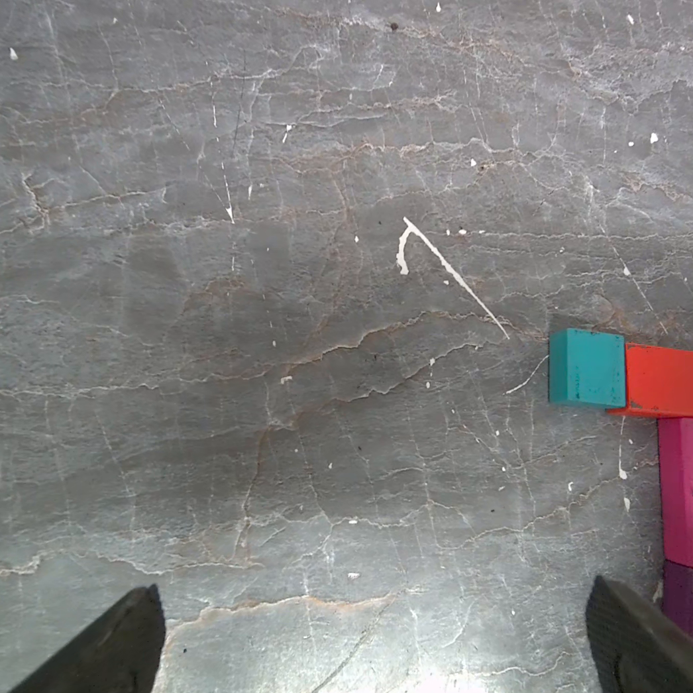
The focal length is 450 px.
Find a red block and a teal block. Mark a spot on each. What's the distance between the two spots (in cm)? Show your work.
Red block: pixel (680, 383), depth ≈ 20.4 cm
Teal block: pixel (587, 355), depth ≈ 19.6 cm
Difference across the image ≈ 4.8 cm
Depth difference = 20.4 - 19.6 = 0.8 cm
Total distance = √(difference across the image² + depth difference²) = √(4.8² + 0.8²) = 4.9 cm
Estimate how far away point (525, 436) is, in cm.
19.9
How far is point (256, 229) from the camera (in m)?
0.19
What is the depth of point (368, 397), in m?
0.19
